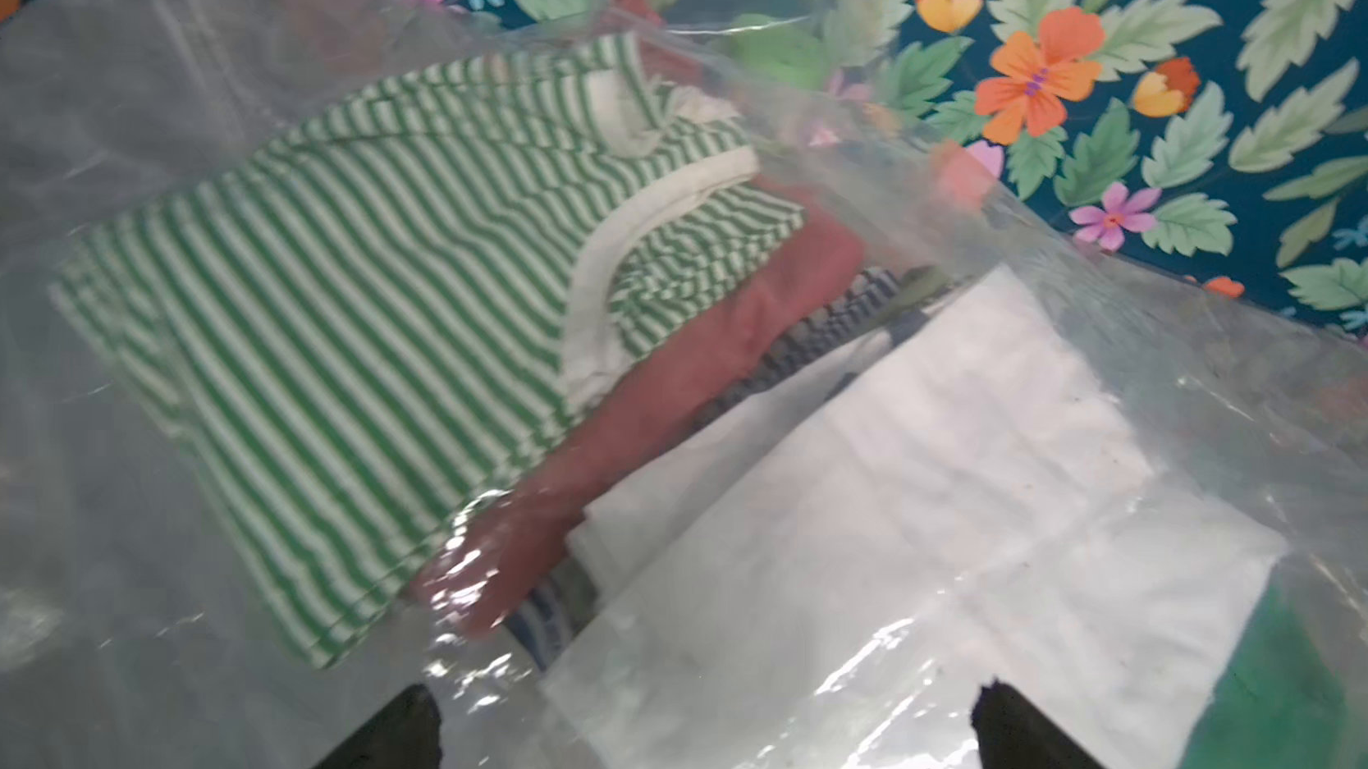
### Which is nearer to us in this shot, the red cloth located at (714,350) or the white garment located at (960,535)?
The white garment

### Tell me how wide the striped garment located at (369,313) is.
Approximately 16.7 centimetres

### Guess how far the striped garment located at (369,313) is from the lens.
Approximately 20.4 centimetres

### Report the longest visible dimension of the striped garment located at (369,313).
Approximately 26.6 centimetres

